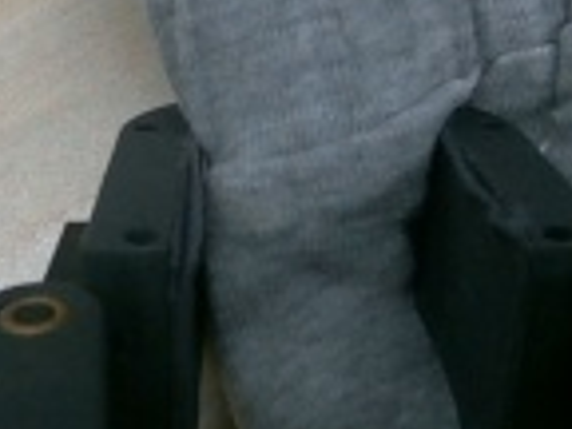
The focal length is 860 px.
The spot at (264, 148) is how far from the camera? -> 8.8 cm
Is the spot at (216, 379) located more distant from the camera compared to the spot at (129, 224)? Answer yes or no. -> yes
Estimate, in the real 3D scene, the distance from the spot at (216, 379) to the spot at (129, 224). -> 2.8 cm
